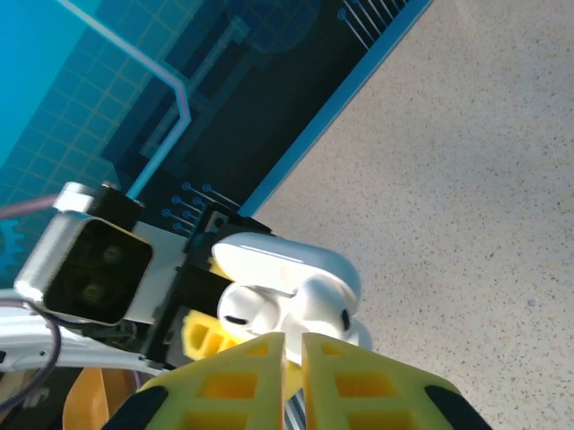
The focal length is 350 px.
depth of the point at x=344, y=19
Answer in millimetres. 665 millimetres
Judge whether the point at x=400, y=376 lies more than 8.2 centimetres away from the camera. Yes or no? no
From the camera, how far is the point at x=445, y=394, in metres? 0.059 metres
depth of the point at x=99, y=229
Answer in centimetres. 15.6 centimetres
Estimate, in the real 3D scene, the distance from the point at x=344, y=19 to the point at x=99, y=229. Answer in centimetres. 66.7 centimetres
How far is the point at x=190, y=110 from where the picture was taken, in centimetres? 64.2 centimetres
